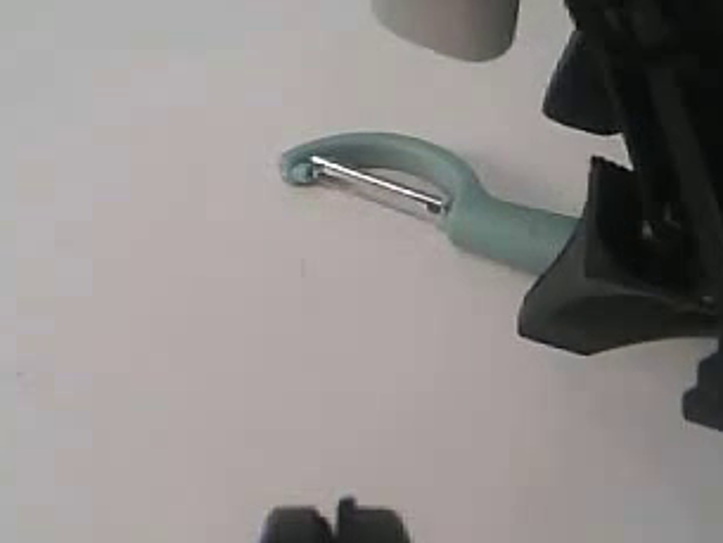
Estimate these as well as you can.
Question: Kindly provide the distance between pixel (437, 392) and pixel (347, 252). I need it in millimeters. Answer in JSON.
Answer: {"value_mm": 64}

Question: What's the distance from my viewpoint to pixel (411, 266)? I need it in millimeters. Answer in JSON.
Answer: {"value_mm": 348}

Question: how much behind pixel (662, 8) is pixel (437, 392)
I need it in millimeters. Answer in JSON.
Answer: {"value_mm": 116}

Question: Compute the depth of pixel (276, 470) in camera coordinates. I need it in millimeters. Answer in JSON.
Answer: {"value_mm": 290}

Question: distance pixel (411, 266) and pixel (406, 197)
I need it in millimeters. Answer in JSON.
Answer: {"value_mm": 33}

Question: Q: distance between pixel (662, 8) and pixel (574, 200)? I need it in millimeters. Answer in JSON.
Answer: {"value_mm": 177}

